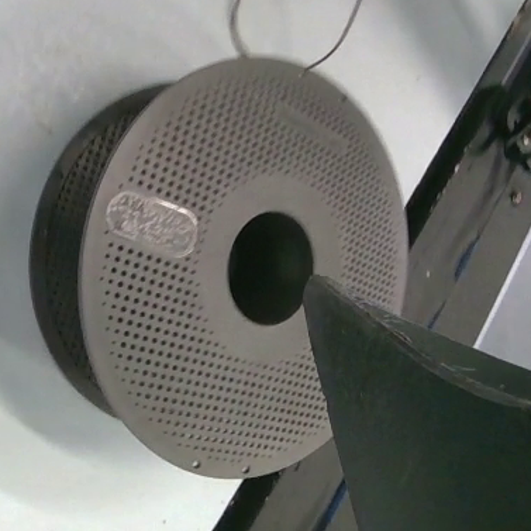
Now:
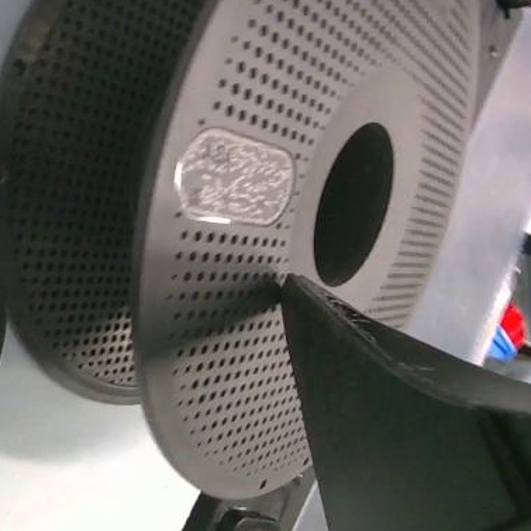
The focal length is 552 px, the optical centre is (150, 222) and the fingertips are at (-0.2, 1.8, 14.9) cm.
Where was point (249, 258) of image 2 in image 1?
[163, 273]
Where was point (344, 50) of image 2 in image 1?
[233, 160]
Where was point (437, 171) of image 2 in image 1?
[367, 260]
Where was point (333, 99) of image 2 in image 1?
[227, 188]
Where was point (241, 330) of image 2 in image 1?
[160, 320]
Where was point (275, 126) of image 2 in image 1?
[176, 196]
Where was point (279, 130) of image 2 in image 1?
[180, 199]
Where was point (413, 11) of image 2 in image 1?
[301, 143]
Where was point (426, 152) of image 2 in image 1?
[346, 243]
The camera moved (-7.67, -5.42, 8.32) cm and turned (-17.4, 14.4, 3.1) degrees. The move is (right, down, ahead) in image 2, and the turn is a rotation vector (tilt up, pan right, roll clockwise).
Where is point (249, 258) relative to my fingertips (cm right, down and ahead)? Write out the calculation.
Same point in image 1: (163, 273)
Lens distortion: small
Without the rotation = (163, 273) rotated by (17.4, -14.4, -3.1) degrees = (18, 105)
Shift in x = 18 - 249 = -231 px
Pixels from centre = 18 - 150 = -132 px
Depth = (focal length · move right - pixels from centre · move ahead) / shift = (552 · (-7.67) - (-132) · 8.32) / (-231) = (-4233.84 - (-1098.24)) / (-231) = -3135.6 / (-231) = 13.6 cm
Right of the camera = (x - centre x) · depth / focal length = (249 - 150) · 13.6 / 552 = 2.4 cm
Down from the camera = (y - centre y) · depth / focal length = (258 - 222) · 13.6 / 552 = 0.9 cm
From the fingertips = (right, down, depth) - fingertips = (2.4, 0.9, 13.6) - (-0.2, 1.8, 14.9) = (2.6, -0.9, -1.3) cm
Is that point where the fingertips would close? maybe
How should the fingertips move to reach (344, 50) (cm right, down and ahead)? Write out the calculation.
Same point in image 1: (233, 160)
Lens distortion: small
Without the rotation = (233, 160) rotated by (17.4, -14.4, -3.1) degrees = (85, -22)
Shift in x = 85 - 344 = -259 px
Pixels from centre = 85 - 150 = -65 px
Depth = (focal length · move right - pixels from centre · move ahead) / shift = (552 · (-7.67) - (-65) · 8.32) / (-259) = (-4233.84 - (-540.8)) / (-259) = -3693.04 / (-259) = 14.3 cm
Right of the camera = (x - centre x) · depth / focal length = (344 - 150) · 14.3 / 552 = 5.0 cm
Down from the camera = (y - centre y) · depth / focal length = (50 - 222) · 14.3 / 552 = -4.5 cm
From the fingertips = (right, down, depth) - fingertips = (5.0, -4.5, 14.3) - (-0.2, 1.8, 14.9) = (5.2, -6.3, -0.6) cm
Is that point where the fingertips would close? no
